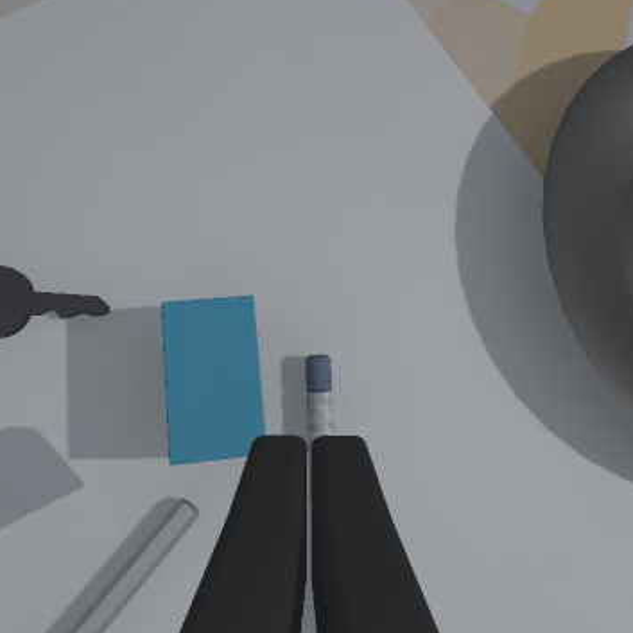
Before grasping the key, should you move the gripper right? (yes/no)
No
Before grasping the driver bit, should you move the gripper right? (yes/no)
No
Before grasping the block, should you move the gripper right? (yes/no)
No
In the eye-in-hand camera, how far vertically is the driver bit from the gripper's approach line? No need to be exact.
Down 5 centimeters
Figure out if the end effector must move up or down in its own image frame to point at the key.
Up
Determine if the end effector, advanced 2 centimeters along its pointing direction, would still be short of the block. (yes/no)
Yes
